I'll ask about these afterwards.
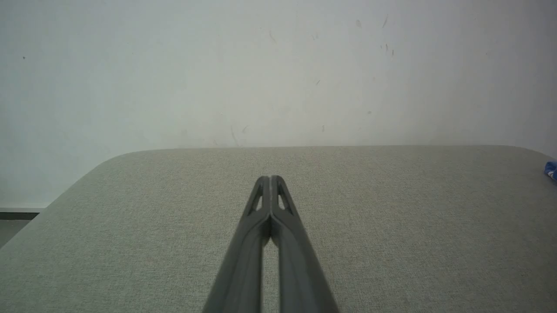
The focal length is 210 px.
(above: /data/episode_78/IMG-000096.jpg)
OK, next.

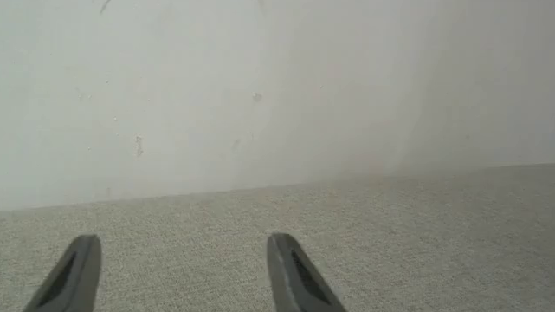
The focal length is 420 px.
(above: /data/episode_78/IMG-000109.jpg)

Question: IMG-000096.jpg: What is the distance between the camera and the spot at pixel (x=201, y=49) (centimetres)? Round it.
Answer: 52cm

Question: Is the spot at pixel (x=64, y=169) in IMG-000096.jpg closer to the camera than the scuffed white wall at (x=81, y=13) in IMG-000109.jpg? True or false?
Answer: false

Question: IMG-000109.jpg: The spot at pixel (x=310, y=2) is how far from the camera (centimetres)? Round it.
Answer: 47cm

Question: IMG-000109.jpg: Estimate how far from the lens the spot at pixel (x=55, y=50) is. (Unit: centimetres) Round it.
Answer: 36cm

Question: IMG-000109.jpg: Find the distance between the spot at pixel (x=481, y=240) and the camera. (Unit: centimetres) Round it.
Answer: 28cm

